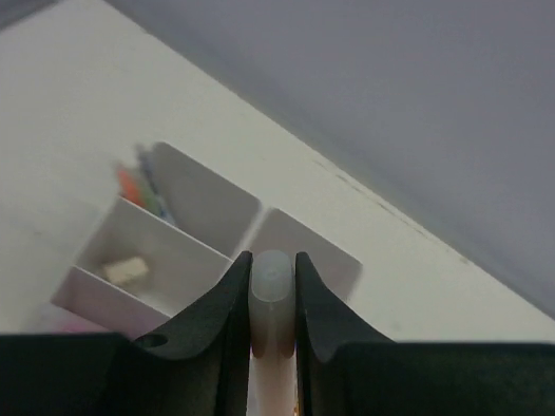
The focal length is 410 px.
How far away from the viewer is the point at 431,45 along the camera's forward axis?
461 mm

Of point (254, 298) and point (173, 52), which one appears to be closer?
point (254, 298)

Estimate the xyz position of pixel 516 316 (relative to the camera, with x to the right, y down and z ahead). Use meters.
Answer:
(0.357, 0.162, 0.592)

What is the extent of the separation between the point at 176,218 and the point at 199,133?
0.194 metres

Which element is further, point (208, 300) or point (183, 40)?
point (183, 40)

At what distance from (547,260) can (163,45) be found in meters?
0.620

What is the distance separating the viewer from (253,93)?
1.952 ft

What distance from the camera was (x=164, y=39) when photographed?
564mm

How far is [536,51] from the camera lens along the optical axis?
16.47 inches

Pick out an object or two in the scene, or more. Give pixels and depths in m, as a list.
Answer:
- pink-orange marker (270, 324): 0.116 m
- eraser (123, 269): 0.309 m

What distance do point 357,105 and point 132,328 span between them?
15.56 inches

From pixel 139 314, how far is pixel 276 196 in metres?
0.249

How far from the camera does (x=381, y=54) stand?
491 mm

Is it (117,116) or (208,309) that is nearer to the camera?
(208,309)

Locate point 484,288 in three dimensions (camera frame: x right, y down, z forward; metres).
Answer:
(0.307, 0.120, 0.592)

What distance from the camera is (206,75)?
55.9 centimetres

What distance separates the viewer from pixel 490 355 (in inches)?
1.29

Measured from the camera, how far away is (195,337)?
80 mm
